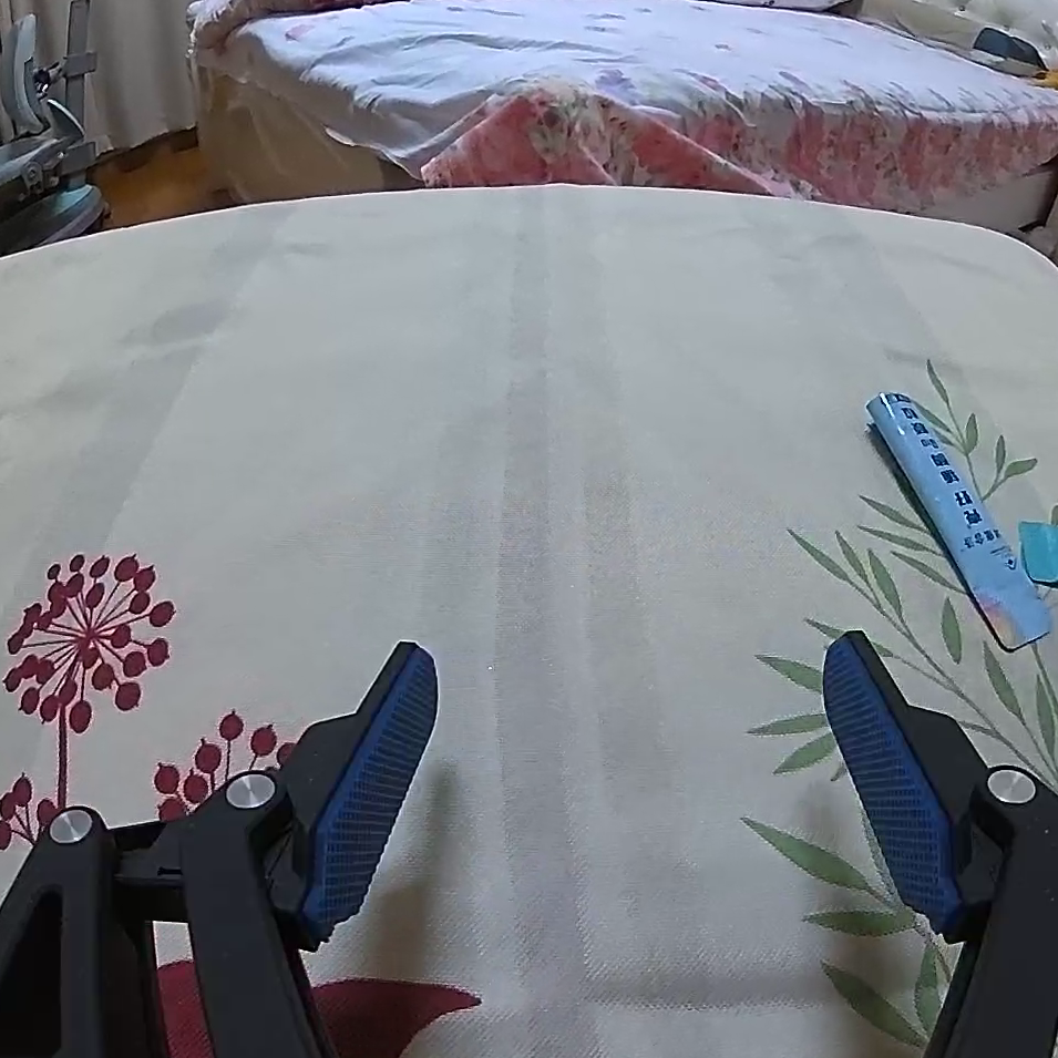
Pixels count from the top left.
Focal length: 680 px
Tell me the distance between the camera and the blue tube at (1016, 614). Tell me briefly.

Around 6.4 in.

